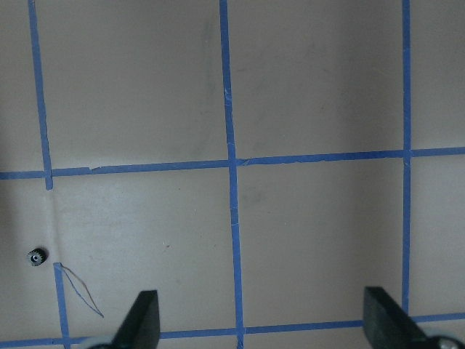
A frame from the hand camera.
Input: whats the distance to the toothed gear located at (38, 256) from the gripper fingers
(in millimeters) Number only.
Output: 404
